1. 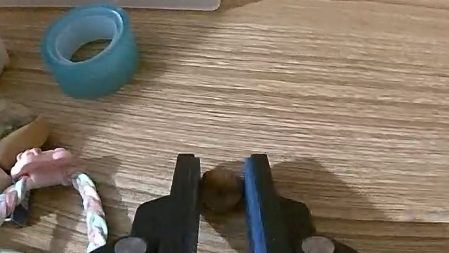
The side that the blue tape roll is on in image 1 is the left.
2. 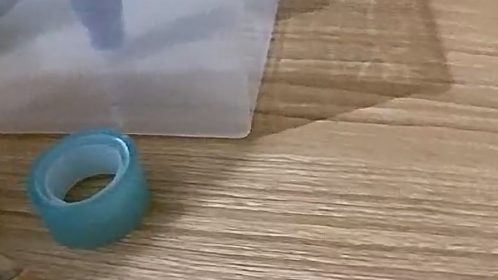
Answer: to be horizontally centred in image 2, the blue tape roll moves right.
